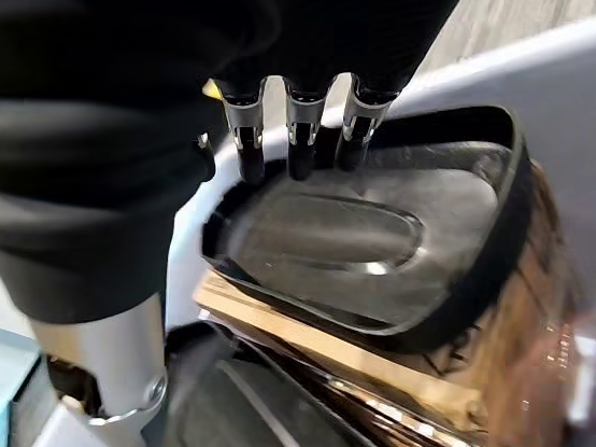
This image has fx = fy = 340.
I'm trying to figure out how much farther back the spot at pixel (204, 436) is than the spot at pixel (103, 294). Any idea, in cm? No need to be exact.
Something like 19 centimetres.

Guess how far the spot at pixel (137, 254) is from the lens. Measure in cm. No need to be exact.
Depth: 7 centimetres.

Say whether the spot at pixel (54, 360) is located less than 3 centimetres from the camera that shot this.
no

